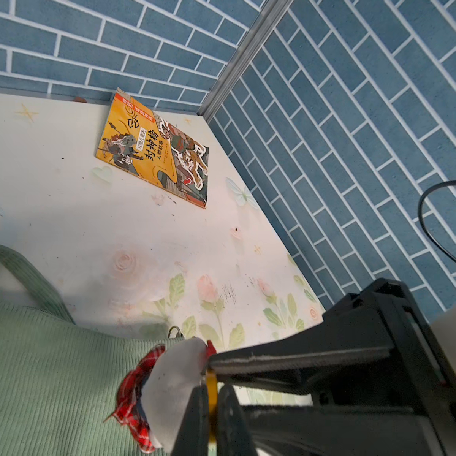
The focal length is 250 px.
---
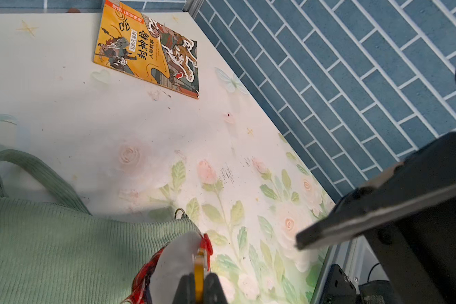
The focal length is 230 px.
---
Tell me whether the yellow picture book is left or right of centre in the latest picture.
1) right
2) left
2) left
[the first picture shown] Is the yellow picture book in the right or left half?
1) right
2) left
2) left
